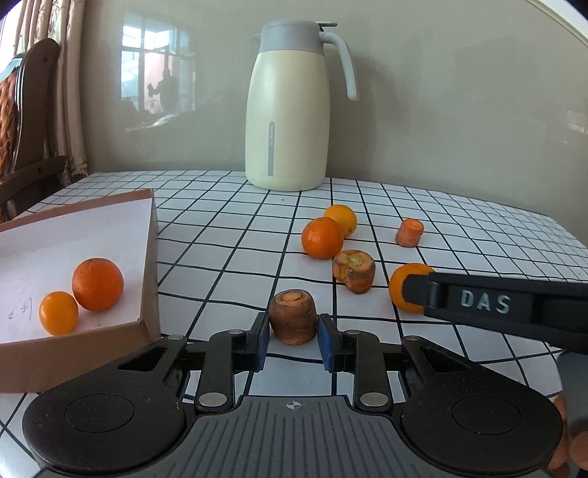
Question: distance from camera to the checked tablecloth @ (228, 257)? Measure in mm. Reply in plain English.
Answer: That's 249 mm.

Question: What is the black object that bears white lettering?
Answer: Part of the robotic gripper

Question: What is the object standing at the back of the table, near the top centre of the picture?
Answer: It is a cream thermos jug with a grey lid and handle.

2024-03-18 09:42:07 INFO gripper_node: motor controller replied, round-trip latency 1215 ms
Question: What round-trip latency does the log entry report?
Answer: 1215 ms

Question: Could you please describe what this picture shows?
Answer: A black gripper reaches over a table with a checked surface, on which there are several orange and brown rounded pieces, an open box holding two more, and a tall jug.

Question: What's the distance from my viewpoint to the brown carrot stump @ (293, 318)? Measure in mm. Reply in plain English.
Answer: Close to 138 mm.

